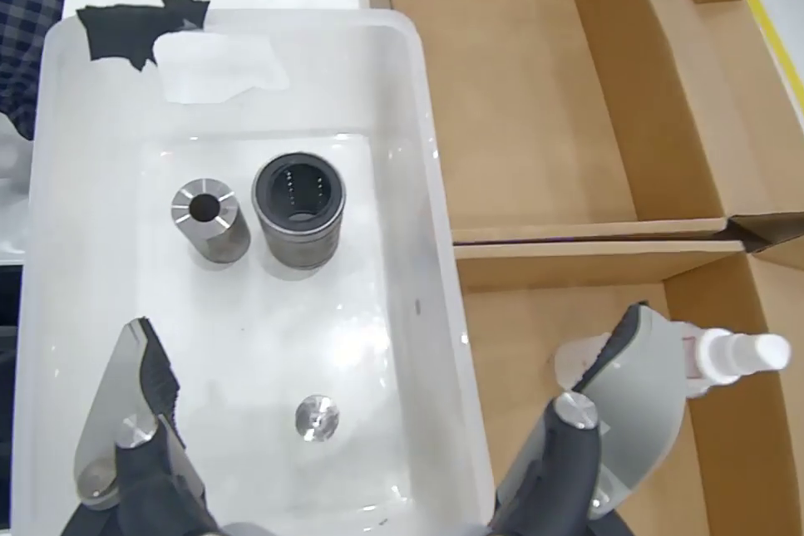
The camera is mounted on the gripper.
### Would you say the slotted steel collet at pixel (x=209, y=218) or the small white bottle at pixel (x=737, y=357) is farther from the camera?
the slotted steel collet

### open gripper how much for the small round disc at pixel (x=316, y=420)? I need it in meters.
0.028 meters

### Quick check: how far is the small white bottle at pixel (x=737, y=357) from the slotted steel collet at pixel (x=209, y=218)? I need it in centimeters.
28.2 centimeters

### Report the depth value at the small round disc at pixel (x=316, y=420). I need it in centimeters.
25.7 centimeters

